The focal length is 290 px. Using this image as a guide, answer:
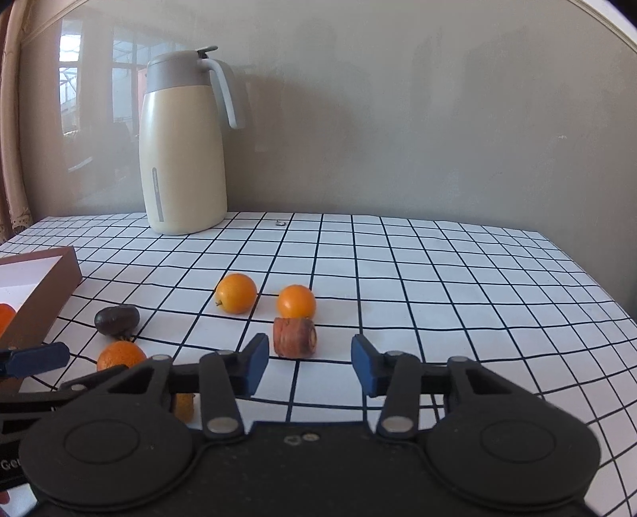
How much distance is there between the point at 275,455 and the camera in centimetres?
4.8

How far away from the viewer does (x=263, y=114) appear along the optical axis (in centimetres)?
43.5

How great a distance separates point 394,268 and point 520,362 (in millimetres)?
176

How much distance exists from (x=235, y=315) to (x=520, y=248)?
1.397ft

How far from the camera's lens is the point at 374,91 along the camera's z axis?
402 millimetres

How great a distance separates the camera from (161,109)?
319mm

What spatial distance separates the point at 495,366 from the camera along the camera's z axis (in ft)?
0.633

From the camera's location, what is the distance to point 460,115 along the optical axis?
401 mm

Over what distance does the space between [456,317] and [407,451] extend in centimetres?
23.2

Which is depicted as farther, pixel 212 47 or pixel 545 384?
pixel 212 47

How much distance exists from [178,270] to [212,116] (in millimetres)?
221

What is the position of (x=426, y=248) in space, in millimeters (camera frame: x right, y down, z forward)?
(153, -29, 375)

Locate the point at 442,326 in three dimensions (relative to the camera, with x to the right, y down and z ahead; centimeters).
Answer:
(11.4, 4.9, 23.9)

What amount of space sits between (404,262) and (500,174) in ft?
0.969

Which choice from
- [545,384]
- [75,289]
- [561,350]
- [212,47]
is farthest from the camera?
[212,47]

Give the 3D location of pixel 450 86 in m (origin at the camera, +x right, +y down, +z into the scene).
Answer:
(0.226, -0.302, 0.380)

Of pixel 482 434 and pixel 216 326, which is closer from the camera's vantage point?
pixel 482 434

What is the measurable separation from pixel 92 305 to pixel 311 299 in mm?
234

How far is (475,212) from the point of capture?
18.67 inches

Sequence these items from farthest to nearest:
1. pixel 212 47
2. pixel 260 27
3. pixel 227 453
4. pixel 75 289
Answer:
pixel 260 27
pixel 212 47
pixel 75 289
pixel 227 453

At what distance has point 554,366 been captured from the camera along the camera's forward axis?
0.181 metres

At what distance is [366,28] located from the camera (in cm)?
35.0

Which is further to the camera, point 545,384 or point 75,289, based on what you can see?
point 75,289
